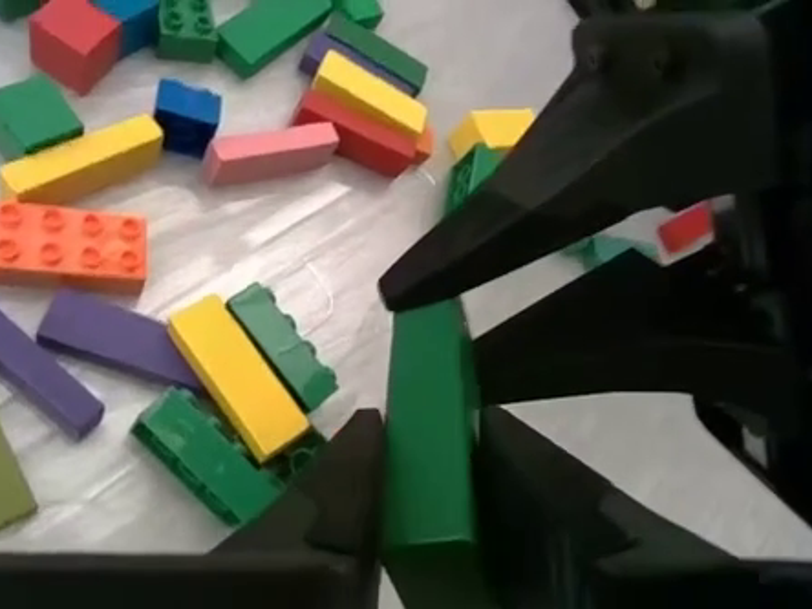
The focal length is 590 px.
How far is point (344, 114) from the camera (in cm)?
34.8
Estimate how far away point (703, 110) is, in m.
0.101
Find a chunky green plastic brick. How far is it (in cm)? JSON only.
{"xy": [176, 430], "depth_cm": 24.2}
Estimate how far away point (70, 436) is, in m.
0.245
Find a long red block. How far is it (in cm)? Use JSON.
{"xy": [372, 145], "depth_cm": 35.3}
